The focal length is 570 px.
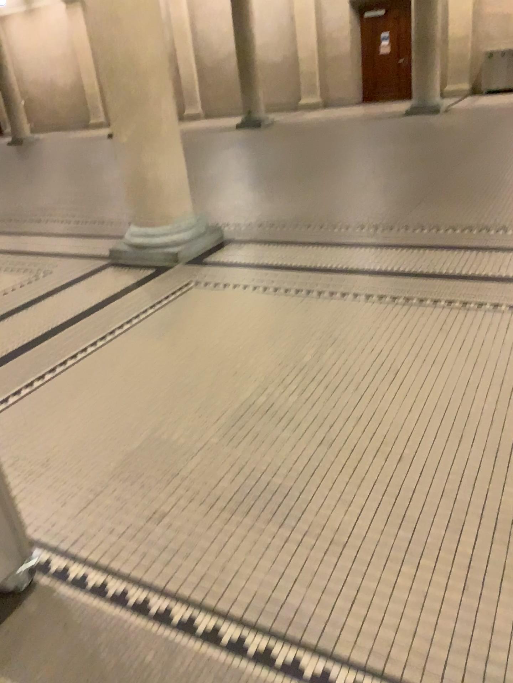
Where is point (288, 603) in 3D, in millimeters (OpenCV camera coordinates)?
(93, 754, 1592)

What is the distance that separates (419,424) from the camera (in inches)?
90.5

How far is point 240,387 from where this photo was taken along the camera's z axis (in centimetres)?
271

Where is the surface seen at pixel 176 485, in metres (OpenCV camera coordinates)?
(-0.29, 0.56, 2.11)

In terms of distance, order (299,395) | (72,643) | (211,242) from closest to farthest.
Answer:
(72,643), (299,395), (211,242)

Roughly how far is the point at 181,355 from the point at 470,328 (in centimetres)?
154

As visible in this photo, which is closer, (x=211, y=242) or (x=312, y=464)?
(x=312, y=464)

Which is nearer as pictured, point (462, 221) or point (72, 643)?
point (72, 643)

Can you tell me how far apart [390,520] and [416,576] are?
232 mm

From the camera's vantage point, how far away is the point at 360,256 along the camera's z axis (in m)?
4.25

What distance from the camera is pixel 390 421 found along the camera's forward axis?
2338mm

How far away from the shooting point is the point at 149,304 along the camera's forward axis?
3881mm

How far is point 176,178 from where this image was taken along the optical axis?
4.75m

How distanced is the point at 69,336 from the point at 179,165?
191 centimetres

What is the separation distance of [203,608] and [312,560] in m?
0.36

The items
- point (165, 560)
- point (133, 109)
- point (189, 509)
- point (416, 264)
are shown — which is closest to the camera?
point (165, 560)

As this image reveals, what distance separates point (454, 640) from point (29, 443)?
1842 millimetres

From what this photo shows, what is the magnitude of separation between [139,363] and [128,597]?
1.60 m

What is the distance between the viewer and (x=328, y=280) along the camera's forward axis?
148 inches

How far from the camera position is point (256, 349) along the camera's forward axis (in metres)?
3.05

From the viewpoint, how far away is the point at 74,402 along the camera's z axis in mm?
2777

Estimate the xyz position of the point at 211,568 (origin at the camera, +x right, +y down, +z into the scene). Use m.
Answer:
(-0.14, 0.72, 1.74)

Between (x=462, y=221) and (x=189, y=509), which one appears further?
(x=462, y=221)
